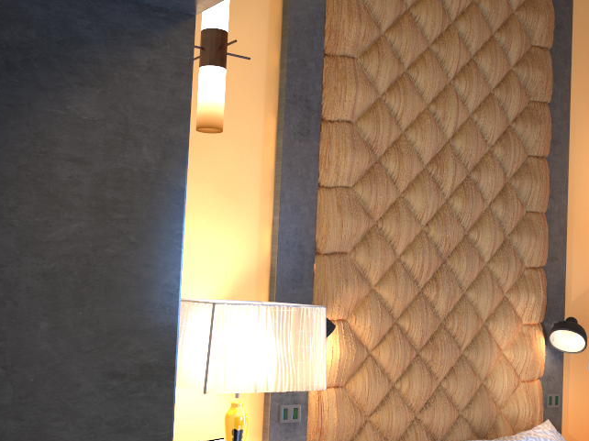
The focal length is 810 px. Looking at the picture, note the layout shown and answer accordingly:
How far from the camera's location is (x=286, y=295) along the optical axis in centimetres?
345

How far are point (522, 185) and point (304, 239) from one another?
4.59 ft

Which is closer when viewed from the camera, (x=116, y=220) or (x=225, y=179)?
(x=116, y=220)

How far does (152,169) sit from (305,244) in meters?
1.76

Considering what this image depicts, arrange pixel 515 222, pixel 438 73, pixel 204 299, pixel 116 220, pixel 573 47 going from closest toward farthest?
1. pixel 116 220
2. pixel 204 299
3. pixel 438 73
4. pixel 515 222
5. pixel 573 47

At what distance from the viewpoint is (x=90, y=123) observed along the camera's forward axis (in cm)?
172

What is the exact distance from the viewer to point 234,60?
3.41 metres

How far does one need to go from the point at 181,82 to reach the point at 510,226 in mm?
2755

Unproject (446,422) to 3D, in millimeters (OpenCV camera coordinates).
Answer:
(717, 957, 3895)

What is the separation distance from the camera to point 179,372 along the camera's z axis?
2.75 m

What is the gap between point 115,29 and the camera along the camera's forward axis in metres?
1.76

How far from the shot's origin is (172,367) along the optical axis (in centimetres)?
181

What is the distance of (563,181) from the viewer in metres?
4.54

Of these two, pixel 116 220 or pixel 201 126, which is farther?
pixel 201 126

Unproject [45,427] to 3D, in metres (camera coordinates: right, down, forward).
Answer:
(-0.51, 0.43, 1.64)

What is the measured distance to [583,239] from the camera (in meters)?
4.71

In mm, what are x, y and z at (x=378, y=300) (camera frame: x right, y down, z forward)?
(377, 361, 3699)

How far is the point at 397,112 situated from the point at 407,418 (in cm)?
141

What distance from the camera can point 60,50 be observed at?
5.54ft

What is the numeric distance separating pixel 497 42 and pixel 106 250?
120 inches

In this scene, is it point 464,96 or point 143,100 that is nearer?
point 143,100

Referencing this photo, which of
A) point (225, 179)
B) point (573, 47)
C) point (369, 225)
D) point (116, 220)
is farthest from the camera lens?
point (573, 47)

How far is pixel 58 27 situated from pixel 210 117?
0.87 metres
